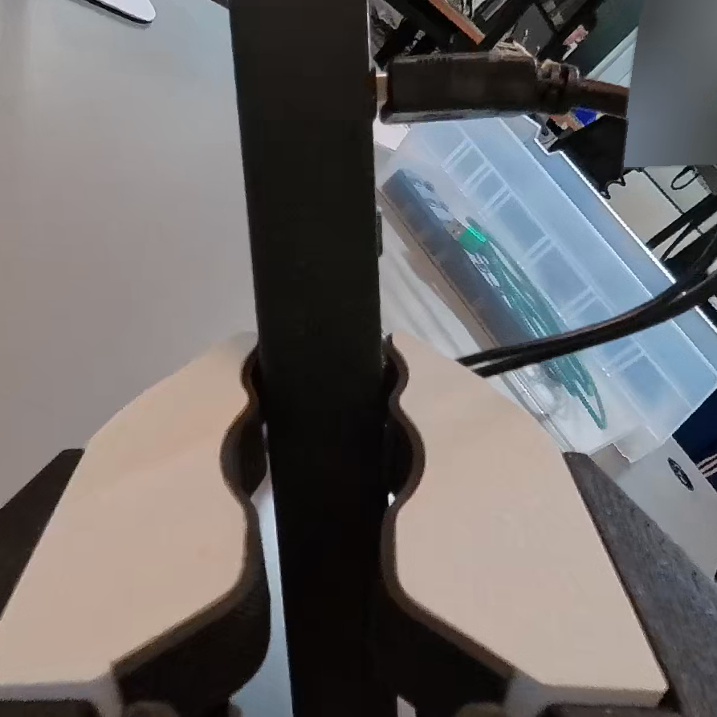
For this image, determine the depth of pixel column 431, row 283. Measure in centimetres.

46.9 centimetres from the camera.

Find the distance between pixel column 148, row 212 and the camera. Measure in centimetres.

Roughly 27.6 centimetres.

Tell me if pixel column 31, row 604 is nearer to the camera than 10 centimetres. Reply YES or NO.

YES

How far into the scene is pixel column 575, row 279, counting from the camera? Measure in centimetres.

Depth: 44.4 centimetres.

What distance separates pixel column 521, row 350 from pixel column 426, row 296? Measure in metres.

I'd say 0.222 metres.

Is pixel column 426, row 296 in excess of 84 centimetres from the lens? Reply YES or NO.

NO

